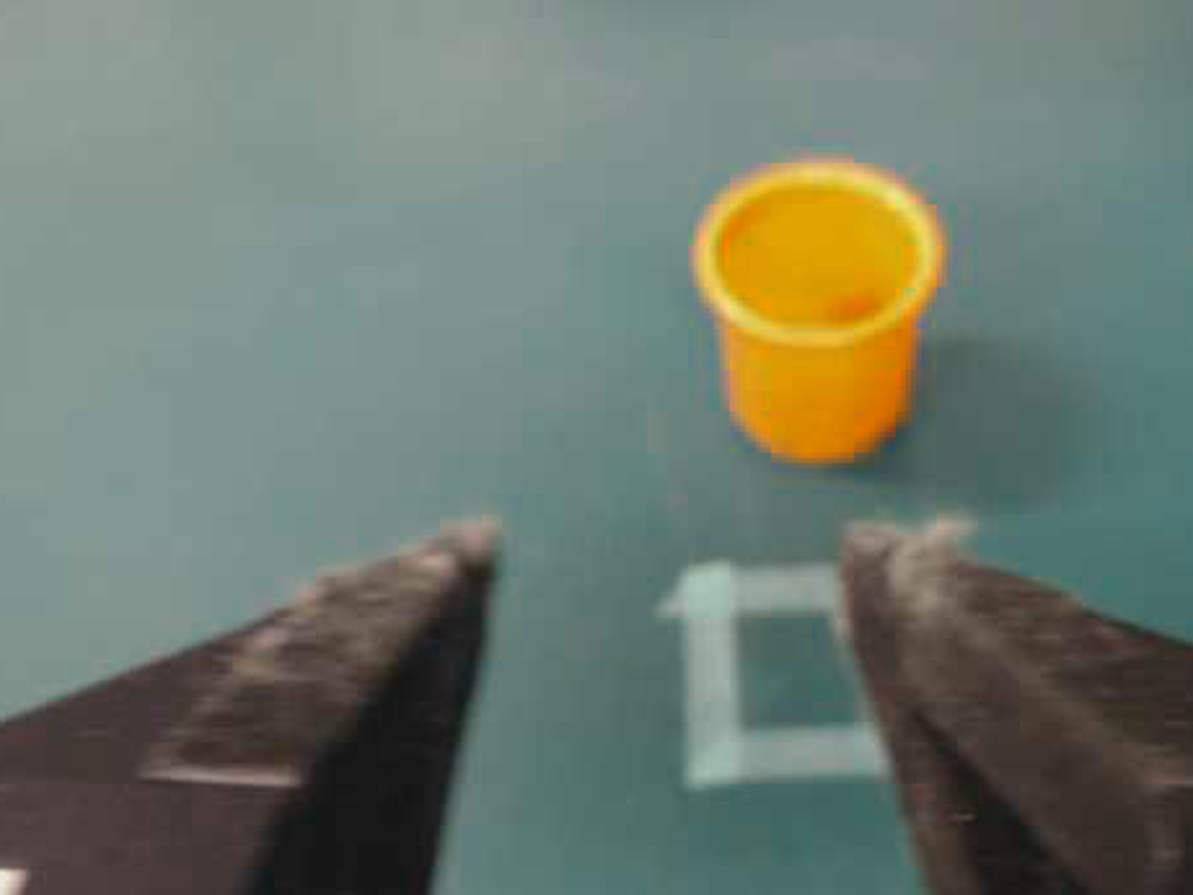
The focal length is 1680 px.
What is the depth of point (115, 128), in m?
0.532
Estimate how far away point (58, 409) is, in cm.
47.2
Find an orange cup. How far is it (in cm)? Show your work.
Pixel: (813, 309)
Endpoints: (768, 449), (843, 162)
Apparent size = sqrt((843 - 768)^2 + (449 - 162)^2) = 297 px
Actual size ≈ 7.8 cm
Distance from the camera = focal length * actual size / apparent size = 1680 * 7.8 / 297 = 44.1 cm
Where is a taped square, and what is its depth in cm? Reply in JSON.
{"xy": [762, 671], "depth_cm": 40.8}
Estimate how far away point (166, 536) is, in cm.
44.6
